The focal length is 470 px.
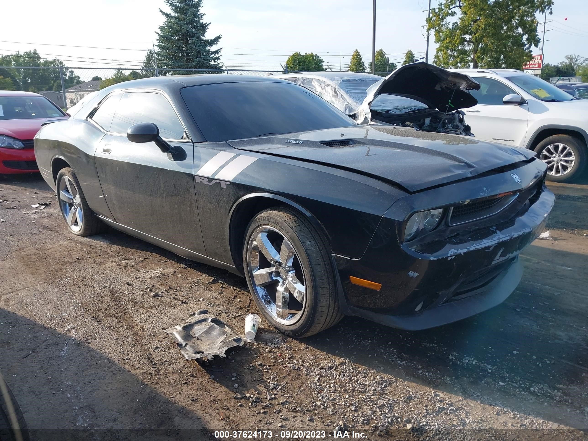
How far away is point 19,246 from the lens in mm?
4723

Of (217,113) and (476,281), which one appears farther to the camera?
(217,113)

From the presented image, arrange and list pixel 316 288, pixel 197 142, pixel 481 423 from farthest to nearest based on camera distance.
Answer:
pixel 197 142
pixel 316 288
pixel 481 423

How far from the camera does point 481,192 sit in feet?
7.98

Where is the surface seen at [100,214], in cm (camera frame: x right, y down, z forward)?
(-184, -5, 445)

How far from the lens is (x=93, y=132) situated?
4.23m

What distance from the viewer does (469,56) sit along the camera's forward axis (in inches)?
736

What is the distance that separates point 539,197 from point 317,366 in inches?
70.8

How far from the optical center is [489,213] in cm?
260

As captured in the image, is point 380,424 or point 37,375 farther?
point 37,375

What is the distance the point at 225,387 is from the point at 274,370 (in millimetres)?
281

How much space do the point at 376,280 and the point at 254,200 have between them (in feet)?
3.02

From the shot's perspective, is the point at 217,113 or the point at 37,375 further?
the point at 217,113

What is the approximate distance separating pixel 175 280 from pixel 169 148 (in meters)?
1.08

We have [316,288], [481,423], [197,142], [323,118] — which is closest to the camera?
[481,423]

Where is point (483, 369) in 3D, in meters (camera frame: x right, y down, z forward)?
(0.99, 0.78, 2.45)

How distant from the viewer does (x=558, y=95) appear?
24.2 ft

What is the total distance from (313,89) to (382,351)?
20.1 ft

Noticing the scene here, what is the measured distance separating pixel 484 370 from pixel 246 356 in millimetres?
1278

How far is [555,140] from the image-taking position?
6945 millimetres

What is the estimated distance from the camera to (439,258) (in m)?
2.18

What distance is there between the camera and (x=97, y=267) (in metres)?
4.05

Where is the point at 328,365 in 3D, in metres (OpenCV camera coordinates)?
(0.19, 0.79, 2.53)
